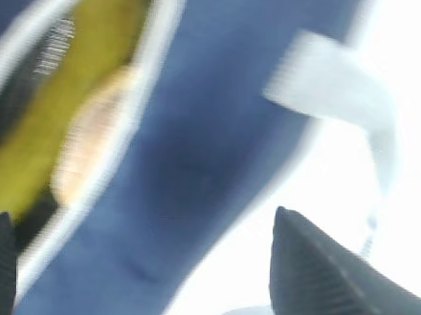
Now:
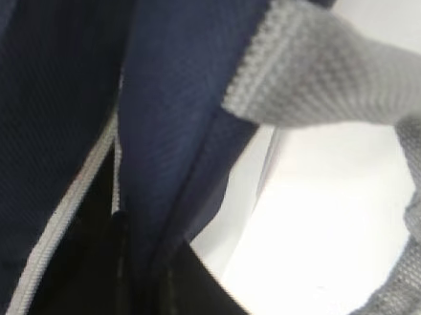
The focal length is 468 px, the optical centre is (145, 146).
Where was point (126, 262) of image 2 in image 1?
on the gripper
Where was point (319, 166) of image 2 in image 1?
out of view
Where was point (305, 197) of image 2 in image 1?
out of view
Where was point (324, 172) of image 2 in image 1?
out of view
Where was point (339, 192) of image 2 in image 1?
out of view
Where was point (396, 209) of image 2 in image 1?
out of view
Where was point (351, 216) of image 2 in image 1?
out of view
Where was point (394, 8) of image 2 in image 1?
out of view
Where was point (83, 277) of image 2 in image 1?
on the gripper
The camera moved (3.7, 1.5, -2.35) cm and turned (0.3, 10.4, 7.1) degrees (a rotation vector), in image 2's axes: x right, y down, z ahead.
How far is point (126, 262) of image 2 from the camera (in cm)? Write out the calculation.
Match in image 1: it moves with the camera, so can't triangulate
Estimated depth ≈ 9.3 cm
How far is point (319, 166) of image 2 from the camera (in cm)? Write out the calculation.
Match in image 1: out of view, so can't triangulate
Estimated depth ≈ 30.5 cm
